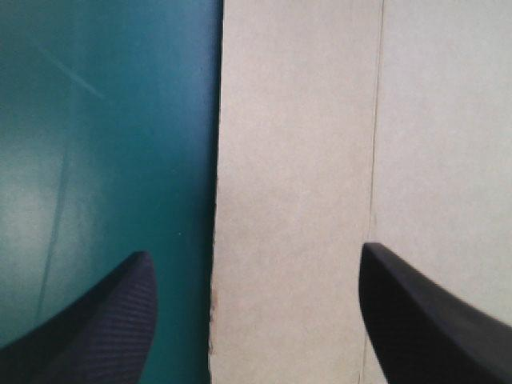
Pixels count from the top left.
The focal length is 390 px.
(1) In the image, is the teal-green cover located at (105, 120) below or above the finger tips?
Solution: In the image, the teal-green cover located at (105, 120) is above the finger tips.
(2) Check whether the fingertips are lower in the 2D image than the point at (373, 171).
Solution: Yes.
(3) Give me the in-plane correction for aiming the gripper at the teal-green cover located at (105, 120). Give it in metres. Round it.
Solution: Pointing the fingers straight at the teal-green cover located at (105, 120) calls for a shift of 0.08 metres left and 0.02 metres up.
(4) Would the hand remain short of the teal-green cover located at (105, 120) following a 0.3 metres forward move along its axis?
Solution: No.
